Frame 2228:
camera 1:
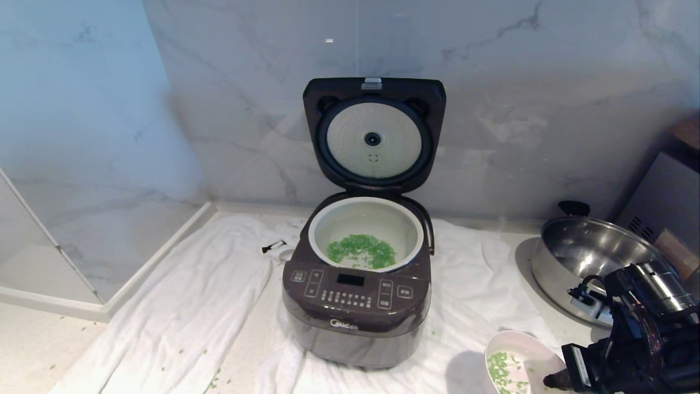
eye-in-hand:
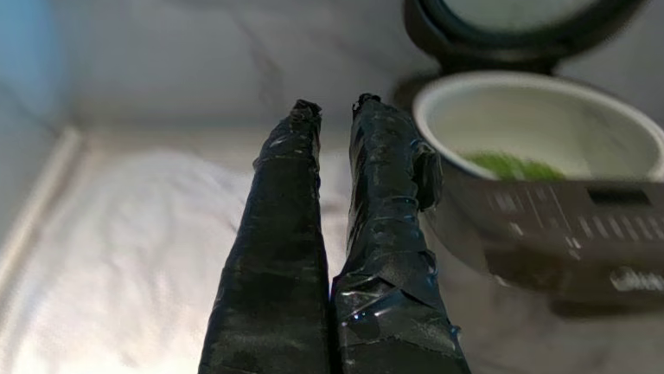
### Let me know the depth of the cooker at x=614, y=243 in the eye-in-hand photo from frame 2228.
Roughly 0.426 metres.

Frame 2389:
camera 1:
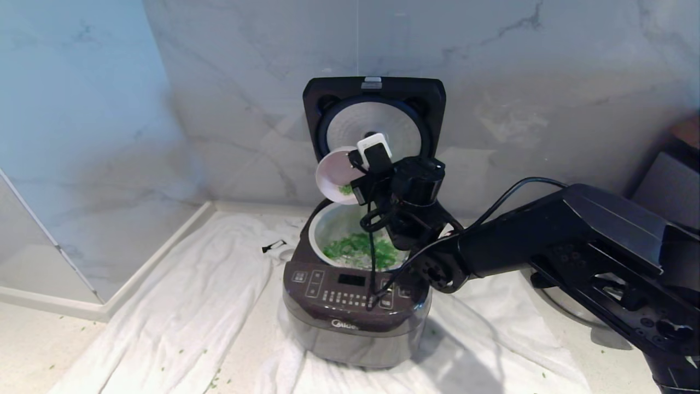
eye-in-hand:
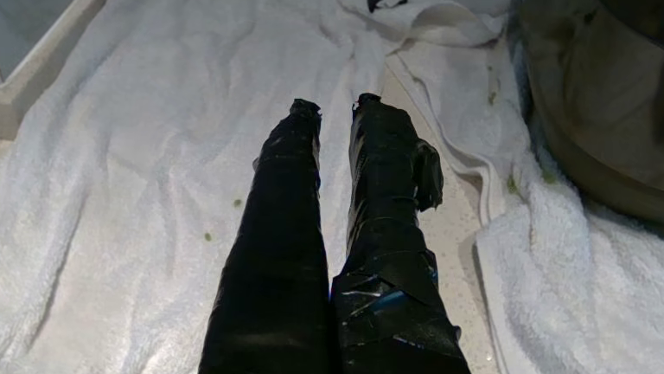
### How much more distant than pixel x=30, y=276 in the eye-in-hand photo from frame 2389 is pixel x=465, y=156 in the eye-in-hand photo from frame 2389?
Looks like 0.136 metres.

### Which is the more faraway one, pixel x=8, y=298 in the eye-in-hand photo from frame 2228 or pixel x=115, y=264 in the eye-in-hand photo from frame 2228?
Pixel x=115, y=264 in the eye-in-hand photo from frame 2228, I'd say.

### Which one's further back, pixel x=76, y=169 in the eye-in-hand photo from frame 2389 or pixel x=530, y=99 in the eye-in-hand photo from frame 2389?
Pixel x=530, y=99 in the eye-in-hand photo from frame 2389 sits farther back.

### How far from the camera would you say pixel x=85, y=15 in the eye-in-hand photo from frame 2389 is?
Estimated at 0.532 metres.

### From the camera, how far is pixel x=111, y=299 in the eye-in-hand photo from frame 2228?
I'd say 0.586 metres.

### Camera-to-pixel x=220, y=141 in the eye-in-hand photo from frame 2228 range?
Roughly 0.836 metres.

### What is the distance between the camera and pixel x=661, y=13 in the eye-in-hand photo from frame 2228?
About 0.818 metres.

